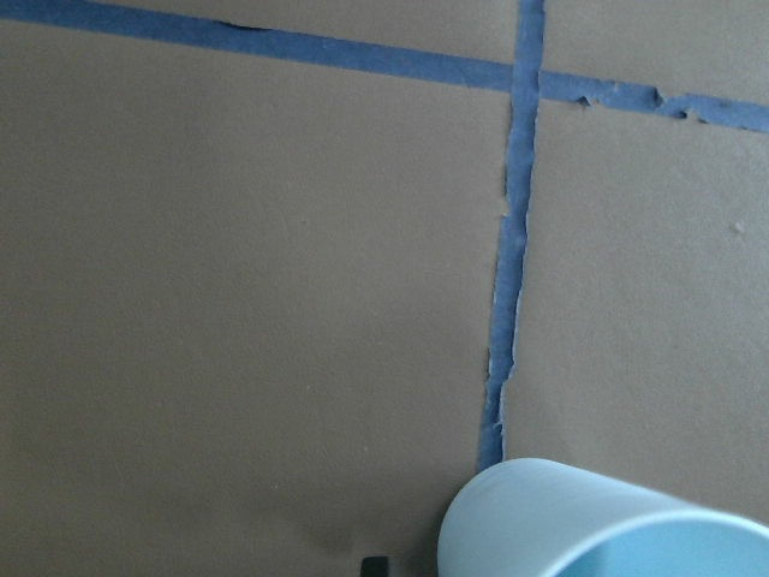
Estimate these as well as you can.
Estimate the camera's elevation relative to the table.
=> ~0.178 meters.
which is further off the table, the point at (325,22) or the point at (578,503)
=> The point at (578,503).
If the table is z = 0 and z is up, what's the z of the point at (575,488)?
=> ~0.020 meters.
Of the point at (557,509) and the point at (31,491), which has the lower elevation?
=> The point at (31,491).
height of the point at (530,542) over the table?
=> ~0.039 meters.
